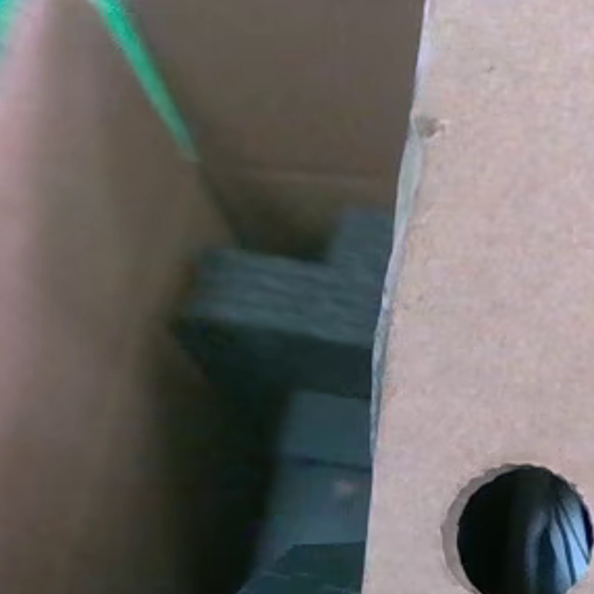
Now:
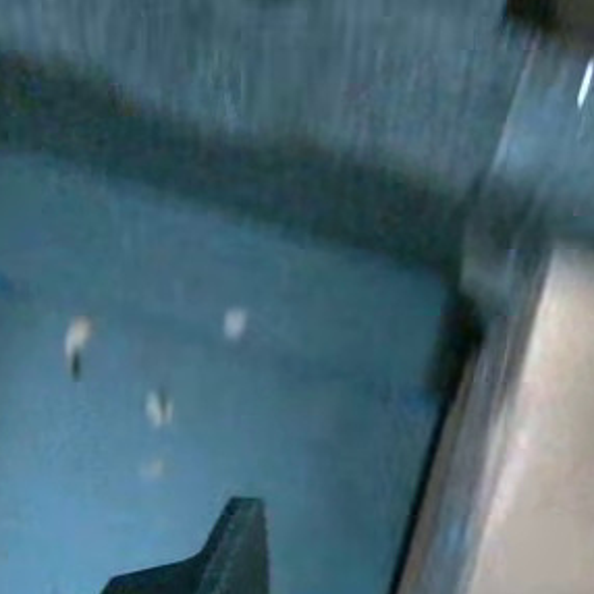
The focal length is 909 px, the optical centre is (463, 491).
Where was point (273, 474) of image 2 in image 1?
hidden
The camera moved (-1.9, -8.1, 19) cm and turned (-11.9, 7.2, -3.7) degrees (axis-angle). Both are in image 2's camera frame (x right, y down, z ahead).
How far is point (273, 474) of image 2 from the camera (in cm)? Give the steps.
In image 1: hidden, so can't triangulate
Depth ~ 30.1 cm
